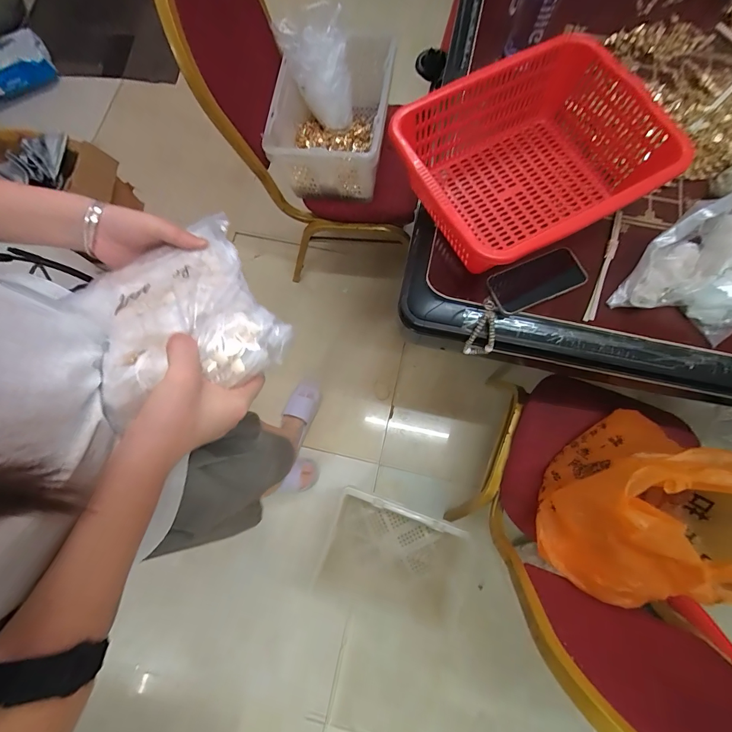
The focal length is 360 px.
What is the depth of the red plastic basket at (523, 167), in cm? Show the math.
Opposite edges: (421, 203), (645, 90)
Physical size ≈ 41.8 cm
Size in pixels = √((645 − 421)² + (203 − 90)²) = 251 px
Distance from the camera = focal length × physical size / size in pixels = 360 × 41.8 / 251 = 60.0 cm
